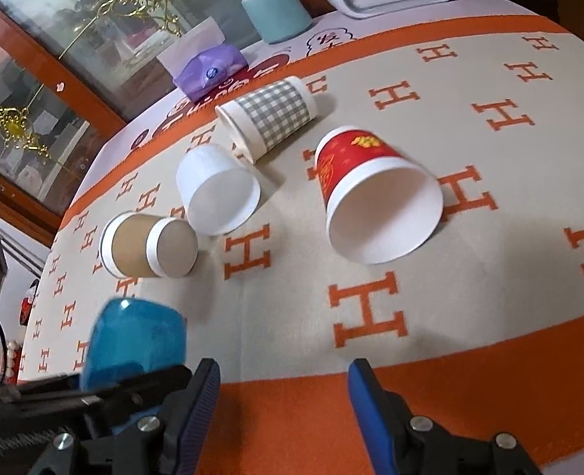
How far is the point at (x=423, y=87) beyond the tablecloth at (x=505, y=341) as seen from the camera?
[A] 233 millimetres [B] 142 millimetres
[B] 142 millimetres
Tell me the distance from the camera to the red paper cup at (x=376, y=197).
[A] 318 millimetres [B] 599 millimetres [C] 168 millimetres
[C] 168 millimetres
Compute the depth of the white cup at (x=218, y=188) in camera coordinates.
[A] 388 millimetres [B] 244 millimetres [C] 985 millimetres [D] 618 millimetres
[B] 244 millimetres
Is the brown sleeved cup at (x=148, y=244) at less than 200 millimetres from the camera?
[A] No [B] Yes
[A] No
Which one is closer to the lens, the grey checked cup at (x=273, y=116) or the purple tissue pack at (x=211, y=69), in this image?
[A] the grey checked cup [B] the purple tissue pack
[A] the grey checked cup
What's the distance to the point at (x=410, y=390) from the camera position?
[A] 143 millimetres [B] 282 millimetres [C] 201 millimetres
[A] 143 millimetres
